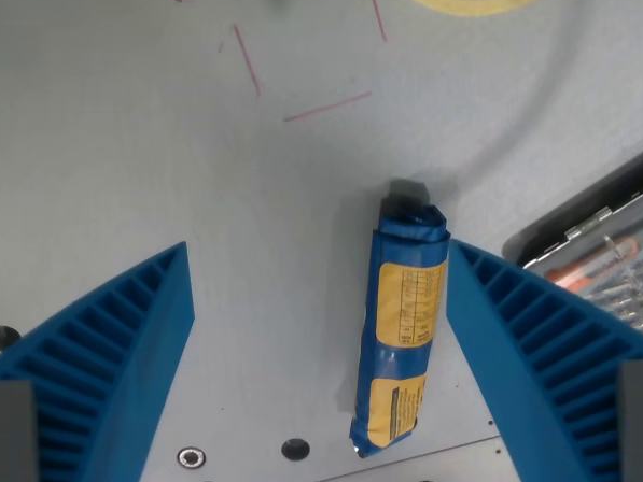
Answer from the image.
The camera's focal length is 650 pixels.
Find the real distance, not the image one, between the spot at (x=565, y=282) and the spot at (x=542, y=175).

5.8 centimetres

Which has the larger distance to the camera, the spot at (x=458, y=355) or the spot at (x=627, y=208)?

The spot at (x=458, y=355)

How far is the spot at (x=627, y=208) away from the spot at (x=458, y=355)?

12.4 centimetres

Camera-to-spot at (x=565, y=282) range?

34.6 centimetres

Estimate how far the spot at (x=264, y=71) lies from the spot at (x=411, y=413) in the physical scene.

20.5 centimetres

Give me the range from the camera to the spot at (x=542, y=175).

33.9 centimetres

